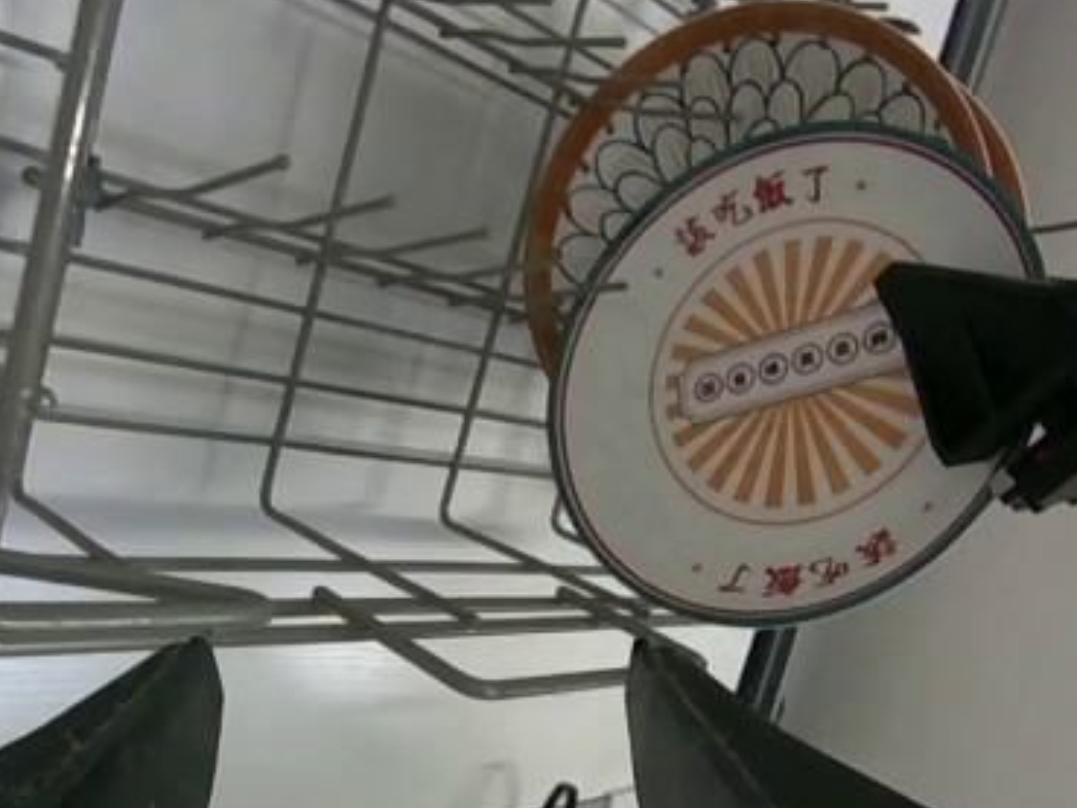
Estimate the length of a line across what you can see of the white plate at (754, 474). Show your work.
Physical size ≈ 19.0 cm
Edge pixels: (727, 620), (846, 130)
Apparent size = √((846 - 727)² + (620 - 130)²) = 504 px
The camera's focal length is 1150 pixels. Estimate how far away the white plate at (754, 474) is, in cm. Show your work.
Depth = focal length × physical size / apparent size = 1150 × 19.0 / 504 = 43.4 cm
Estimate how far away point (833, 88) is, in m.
0.483
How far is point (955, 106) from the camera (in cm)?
45.7
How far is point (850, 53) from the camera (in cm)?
47.2
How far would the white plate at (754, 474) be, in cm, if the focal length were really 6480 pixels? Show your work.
Depth = focal length × physical size / apparent size = 6480 × 19.0 / 504 = 244.3 cm
